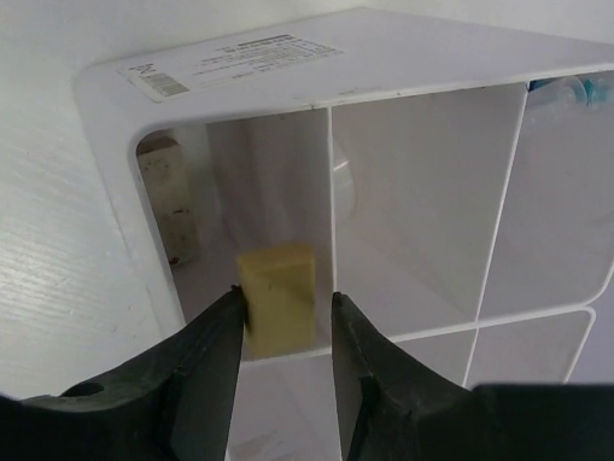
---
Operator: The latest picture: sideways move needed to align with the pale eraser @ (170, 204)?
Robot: Left 0.049 m.
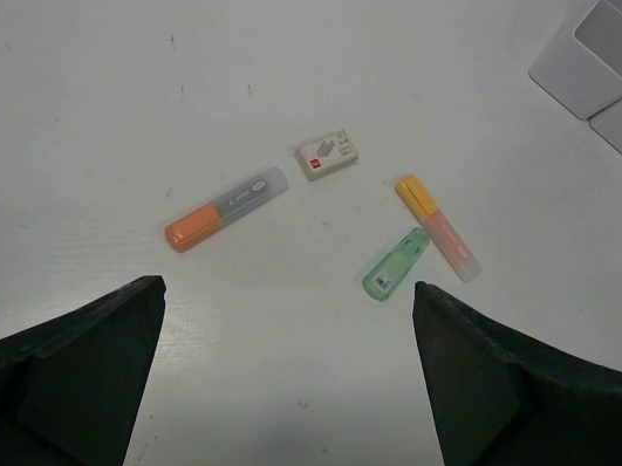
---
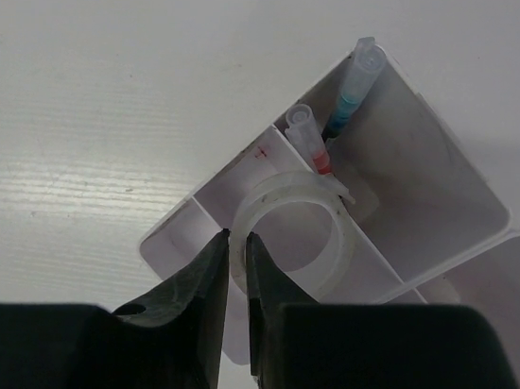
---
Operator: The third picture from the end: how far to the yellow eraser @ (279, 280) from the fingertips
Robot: About 0.010 m.
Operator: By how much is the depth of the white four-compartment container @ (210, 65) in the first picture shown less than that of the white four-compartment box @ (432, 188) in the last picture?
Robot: 0.031 m.
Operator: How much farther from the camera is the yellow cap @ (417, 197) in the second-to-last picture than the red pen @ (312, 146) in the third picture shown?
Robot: 0.276 m.
